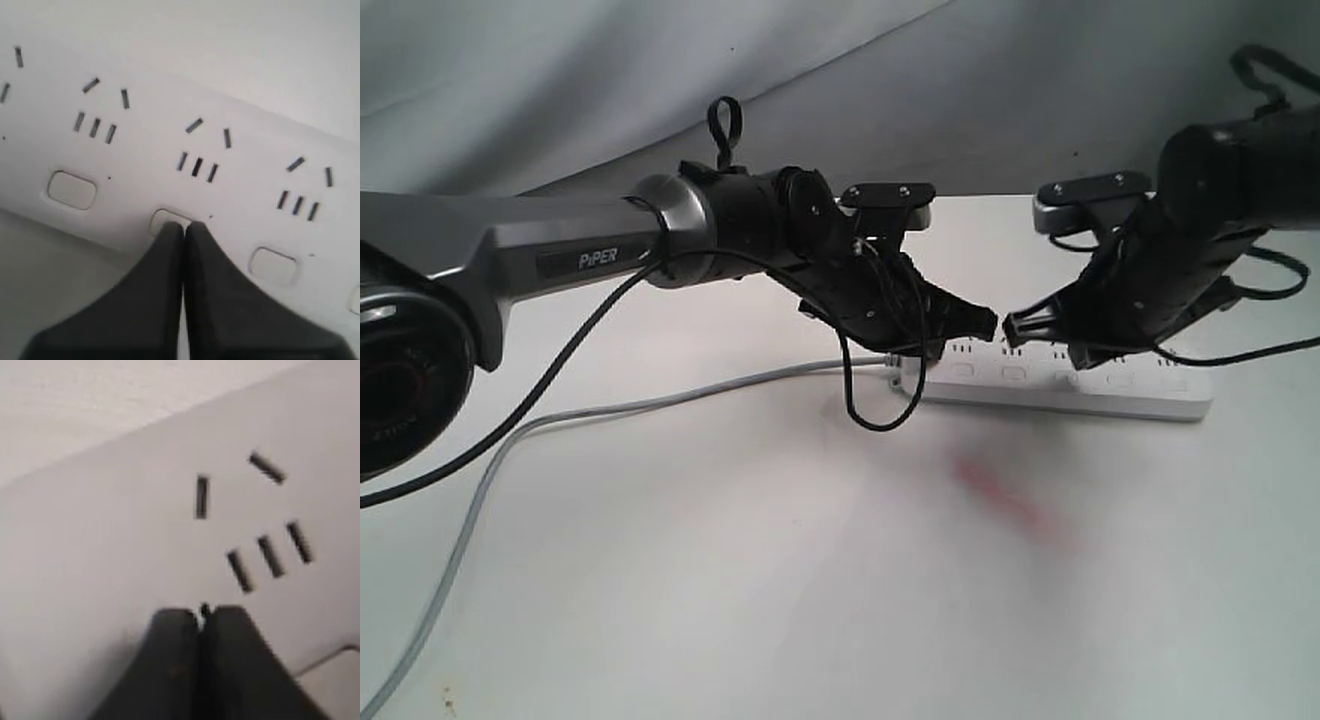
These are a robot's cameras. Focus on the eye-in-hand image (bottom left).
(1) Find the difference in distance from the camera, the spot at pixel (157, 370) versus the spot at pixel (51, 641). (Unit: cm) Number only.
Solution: 4.4
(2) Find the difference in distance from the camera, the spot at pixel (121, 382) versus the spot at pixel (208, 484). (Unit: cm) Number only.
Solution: 2.5
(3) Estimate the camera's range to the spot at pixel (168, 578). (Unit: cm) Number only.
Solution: 13.8
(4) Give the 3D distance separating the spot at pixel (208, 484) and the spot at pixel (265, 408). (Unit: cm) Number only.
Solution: 2.0
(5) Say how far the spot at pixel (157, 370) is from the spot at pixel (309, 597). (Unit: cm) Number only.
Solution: 6.0
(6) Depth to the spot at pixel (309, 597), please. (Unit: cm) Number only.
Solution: 14.6
